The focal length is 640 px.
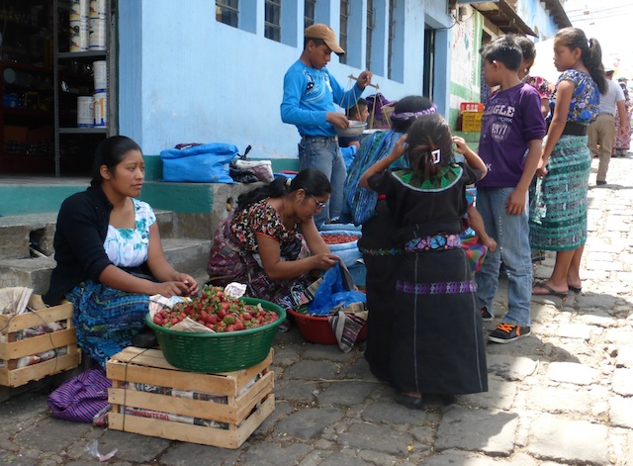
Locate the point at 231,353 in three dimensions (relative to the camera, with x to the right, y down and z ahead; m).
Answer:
(-0.37, 0.53, 2.80)

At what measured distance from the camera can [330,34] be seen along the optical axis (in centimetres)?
524

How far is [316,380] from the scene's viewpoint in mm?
3631

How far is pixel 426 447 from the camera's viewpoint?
285 centimetres

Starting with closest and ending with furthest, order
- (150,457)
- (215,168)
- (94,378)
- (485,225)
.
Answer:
(150,457)
(94,378)
(485,225)
(215,168)

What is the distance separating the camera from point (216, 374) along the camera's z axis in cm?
285

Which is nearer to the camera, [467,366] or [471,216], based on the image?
[467,366]

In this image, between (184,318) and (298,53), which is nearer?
(184,318)

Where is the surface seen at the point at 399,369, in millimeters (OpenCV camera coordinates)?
(421, 697, 3258)

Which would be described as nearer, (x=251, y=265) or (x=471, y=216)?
(x=471, y=216)

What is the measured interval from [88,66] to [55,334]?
470 cm

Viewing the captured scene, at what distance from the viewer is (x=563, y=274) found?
17.7 ft

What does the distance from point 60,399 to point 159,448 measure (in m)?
0.65

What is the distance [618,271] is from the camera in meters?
6.27

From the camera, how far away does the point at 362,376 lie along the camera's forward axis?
3.70 metres

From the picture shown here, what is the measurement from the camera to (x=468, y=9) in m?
14.6

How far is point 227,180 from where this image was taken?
18.3 feet

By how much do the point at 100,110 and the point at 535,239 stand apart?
12.5 ft

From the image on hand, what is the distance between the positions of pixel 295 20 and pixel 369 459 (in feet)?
19.1

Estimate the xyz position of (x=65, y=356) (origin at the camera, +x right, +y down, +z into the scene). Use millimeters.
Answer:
(-1359, 670, 3461)

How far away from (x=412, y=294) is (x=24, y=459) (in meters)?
1.94

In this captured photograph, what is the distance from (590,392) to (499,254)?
1309mm

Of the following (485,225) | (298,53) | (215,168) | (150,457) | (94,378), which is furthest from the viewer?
(298,53)
